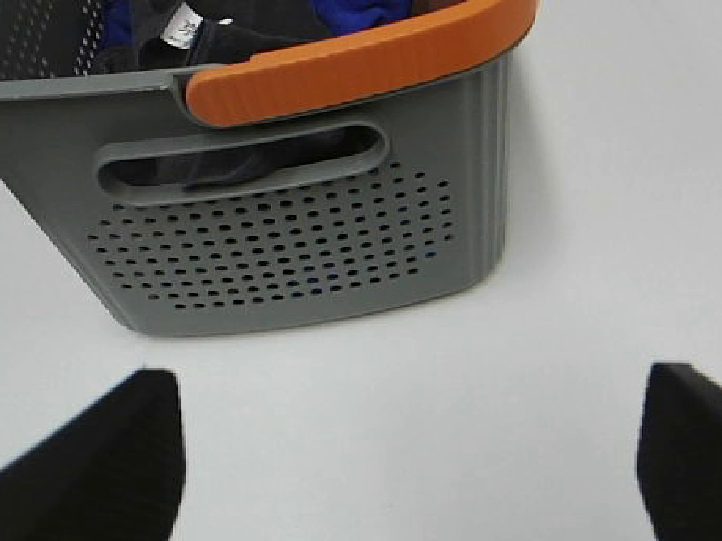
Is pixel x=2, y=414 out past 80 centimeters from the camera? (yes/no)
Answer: no
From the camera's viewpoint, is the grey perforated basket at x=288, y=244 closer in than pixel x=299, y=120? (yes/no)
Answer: no
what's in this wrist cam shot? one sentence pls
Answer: A grey plastic basket with an orange handle holds dark and blue fabric items on a white surface, with the gripper's two dark fingers at the bottom corners.
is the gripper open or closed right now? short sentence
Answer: The gripper is open, with its fingers spread wide apart.
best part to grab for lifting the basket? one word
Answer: Handle
